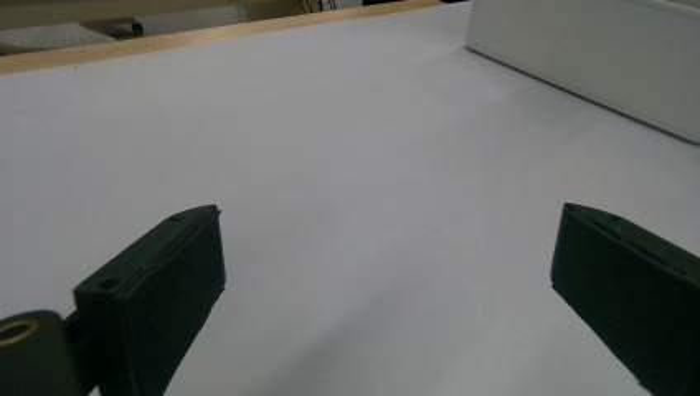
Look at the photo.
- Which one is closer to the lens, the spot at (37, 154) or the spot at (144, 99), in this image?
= spot at (37, 154)
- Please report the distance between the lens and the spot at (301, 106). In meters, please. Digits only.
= 0.293
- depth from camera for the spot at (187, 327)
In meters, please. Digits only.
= 0.075
